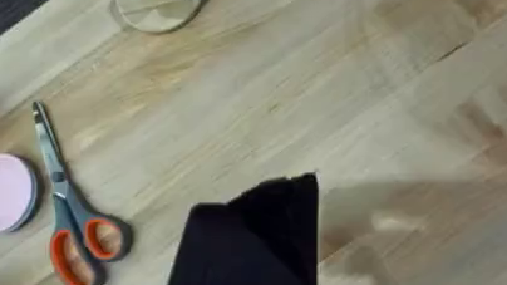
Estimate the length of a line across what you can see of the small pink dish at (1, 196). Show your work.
Real size ≈ 8.0 cm
Edges: (1, 153), (1, 232)
Apparent size = 232 - 153 = 79 px
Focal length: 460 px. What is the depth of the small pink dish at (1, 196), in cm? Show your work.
Distance = focal length × real size / apparent size = 460 × 8.0 / 79 = 46.6 cm
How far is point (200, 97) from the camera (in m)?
0.460
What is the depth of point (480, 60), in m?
0.416
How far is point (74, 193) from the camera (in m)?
0.454
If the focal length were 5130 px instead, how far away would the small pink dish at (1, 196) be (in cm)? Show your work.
Distance = focal length × real size / apparent size = 5130 × 8.0 / 79 = 519.5 cm
